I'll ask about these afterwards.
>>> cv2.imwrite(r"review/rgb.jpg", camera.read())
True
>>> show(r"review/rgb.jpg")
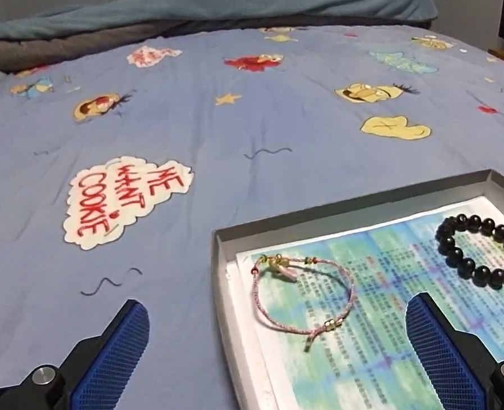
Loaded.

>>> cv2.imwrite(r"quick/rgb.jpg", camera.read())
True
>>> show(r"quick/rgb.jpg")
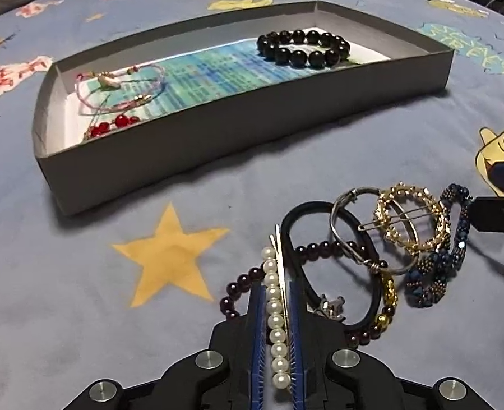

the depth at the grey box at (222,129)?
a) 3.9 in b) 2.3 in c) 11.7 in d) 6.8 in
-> d
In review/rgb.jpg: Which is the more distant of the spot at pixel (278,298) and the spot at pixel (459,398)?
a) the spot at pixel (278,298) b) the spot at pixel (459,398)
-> a
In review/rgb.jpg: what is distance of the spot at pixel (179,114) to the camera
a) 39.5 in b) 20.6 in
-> b
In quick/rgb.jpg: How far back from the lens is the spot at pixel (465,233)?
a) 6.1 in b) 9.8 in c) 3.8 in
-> a
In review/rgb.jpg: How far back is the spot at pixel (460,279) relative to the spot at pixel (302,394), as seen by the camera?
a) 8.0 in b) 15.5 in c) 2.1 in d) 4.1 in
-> c
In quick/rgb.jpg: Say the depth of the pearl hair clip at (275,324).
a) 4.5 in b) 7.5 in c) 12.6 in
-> a
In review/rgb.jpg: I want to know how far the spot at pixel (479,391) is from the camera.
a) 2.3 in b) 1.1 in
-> a
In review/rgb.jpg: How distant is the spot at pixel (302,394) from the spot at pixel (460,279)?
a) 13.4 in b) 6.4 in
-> b
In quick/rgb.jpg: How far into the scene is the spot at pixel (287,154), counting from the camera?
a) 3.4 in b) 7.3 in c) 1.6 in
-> b
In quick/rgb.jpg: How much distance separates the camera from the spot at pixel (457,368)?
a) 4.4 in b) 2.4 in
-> a
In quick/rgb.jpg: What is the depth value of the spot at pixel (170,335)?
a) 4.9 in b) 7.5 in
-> a
